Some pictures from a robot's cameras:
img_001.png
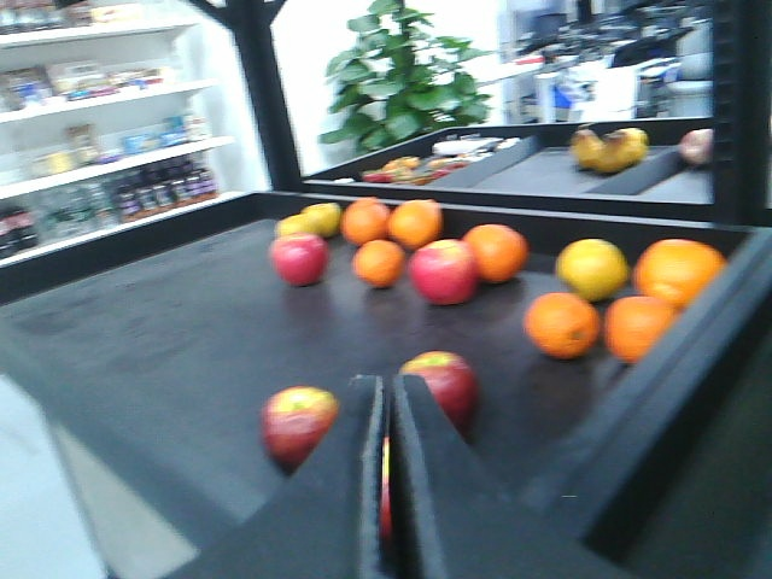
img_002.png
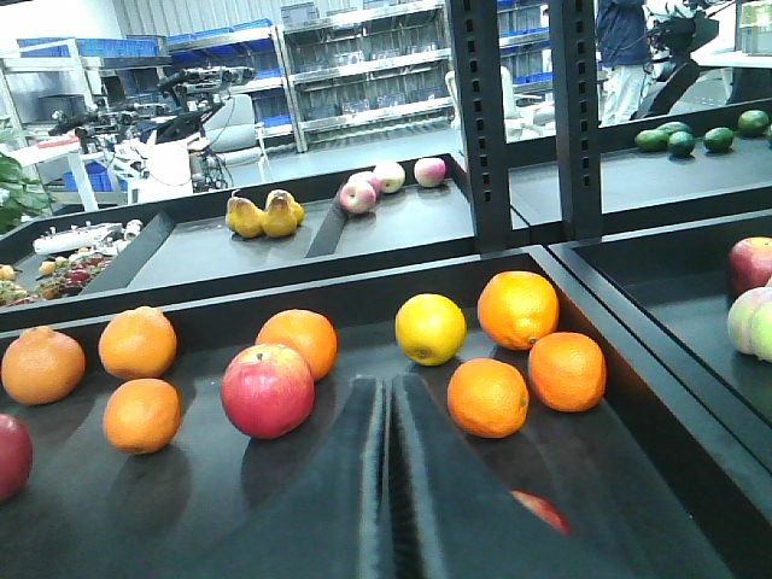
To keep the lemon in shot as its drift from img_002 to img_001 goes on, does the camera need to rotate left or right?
right
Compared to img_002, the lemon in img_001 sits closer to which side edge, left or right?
right
